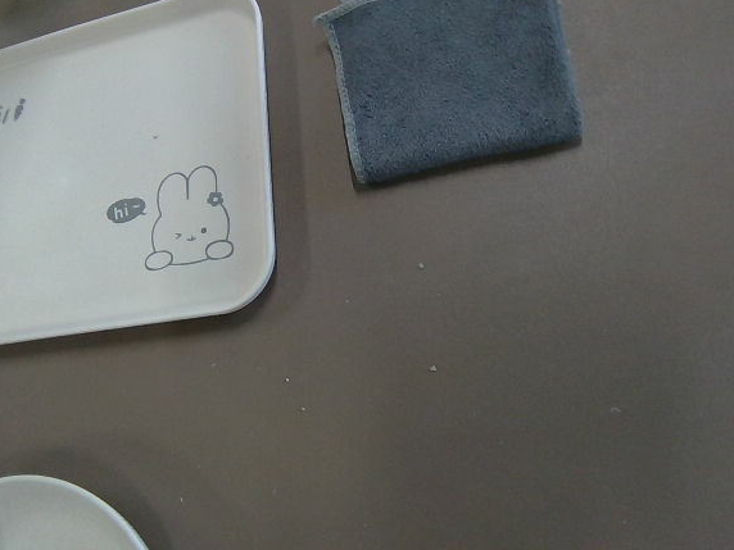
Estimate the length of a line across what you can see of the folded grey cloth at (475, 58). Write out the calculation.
Actual size ≈ 12.5 cm
Endpoints: (338, 87), (564, 40)
Apparent size = sqrt((564 - 338)^2 + (87 - 40)^2) = 231 px
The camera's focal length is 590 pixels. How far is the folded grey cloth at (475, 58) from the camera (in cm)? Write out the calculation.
Distance from the camera = focal length * actual size / apparent size = 590 * 12.5 / 231 = 31.9 cm
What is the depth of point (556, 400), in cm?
28.6
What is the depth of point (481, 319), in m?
0.30
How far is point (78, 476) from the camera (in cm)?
35.1
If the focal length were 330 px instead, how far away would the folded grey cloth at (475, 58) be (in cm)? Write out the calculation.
Distance from the camera = focal length * actual size / apparent size = 330 * 12.5 / 231 = 17.9 cm
